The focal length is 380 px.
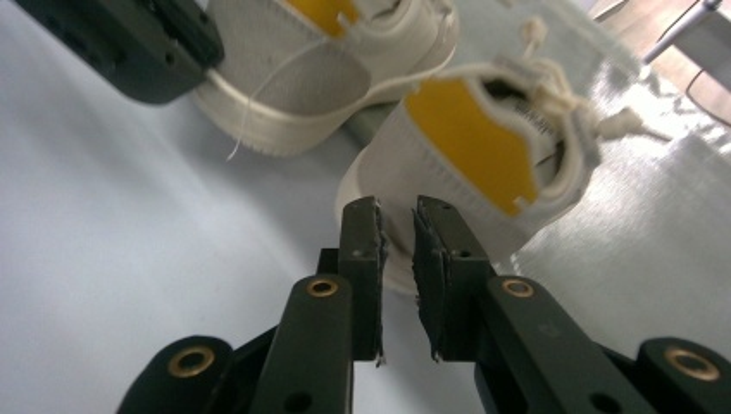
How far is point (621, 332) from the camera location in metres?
0.176

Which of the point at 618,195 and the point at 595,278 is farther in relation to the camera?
the point at 618,195

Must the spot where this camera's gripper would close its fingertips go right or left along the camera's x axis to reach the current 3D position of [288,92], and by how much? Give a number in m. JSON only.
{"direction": "left", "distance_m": 0.033}

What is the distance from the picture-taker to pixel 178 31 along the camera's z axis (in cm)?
10.7

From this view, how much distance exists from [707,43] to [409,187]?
1.740 m

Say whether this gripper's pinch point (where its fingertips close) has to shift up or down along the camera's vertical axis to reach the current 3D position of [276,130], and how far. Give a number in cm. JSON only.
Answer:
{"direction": "up", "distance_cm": 3.3}

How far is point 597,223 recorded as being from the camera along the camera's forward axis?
20.6 cm

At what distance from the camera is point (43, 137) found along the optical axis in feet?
0.461

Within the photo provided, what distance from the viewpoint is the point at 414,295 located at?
0.153 m

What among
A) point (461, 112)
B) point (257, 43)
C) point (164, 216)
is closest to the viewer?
point (461, 112)

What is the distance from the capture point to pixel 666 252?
0.693ft

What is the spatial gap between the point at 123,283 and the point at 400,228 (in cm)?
9.7

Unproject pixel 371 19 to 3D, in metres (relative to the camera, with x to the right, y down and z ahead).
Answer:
(0.002, -0.058, 0.116)

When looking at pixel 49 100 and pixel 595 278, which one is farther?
pixel 595 278

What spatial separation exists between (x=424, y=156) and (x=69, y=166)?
0.132 meters

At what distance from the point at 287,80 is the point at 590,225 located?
17.7 cm

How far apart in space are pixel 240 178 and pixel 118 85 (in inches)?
2.33

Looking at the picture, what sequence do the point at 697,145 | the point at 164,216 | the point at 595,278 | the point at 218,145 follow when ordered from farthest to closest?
1. the point at 697,145
2. the point at 595,278
3. the point at 218,145
4. the point at 164,216

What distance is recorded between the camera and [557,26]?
0.970 feet

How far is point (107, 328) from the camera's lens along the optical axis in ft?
0.390

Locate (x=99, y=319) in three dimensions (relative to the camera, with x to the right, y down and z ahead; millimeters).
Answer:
(-85, 36, 119)

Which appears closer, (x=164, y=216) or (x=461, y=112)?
(x=461, y=112)

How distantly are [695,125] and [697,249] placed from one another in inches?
4.95

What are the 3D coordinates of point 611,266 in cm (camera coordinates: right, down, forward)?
(12.8, 3.1, 19.4)

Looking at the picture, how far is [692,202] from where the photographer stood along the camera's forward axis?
240mm

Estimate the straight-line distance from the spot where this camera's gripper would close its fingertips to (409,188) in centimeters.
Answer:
1.9

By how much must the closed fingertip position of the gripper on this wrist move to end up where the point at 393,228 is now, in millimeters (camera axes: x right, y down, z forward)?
(-1, -1, -11)
